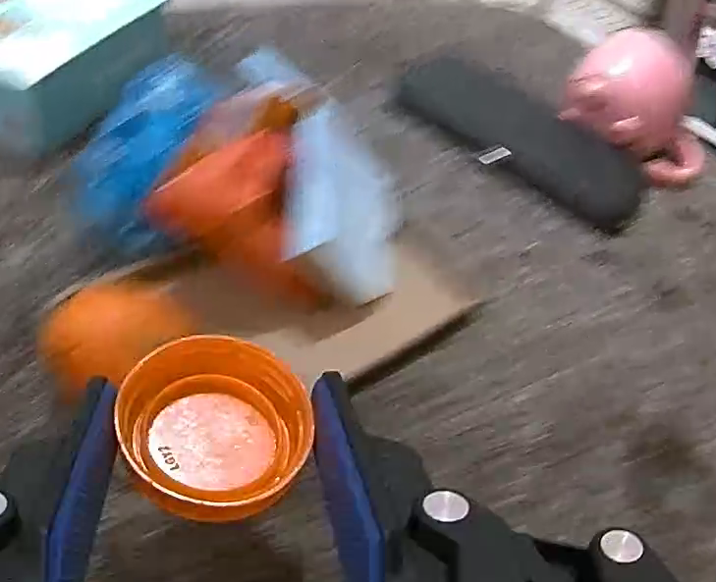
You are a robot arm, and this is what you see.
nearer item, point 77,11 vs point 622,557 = point 622,557
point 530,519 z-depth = 6.8 in
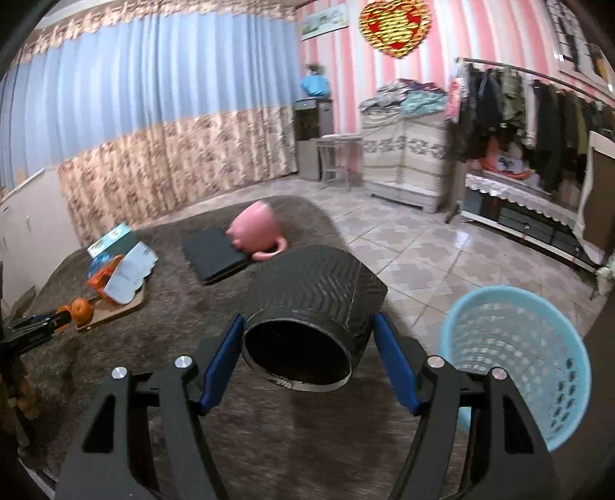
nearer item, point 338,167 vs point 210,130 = point 210,130
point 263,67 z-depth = 85.6 in
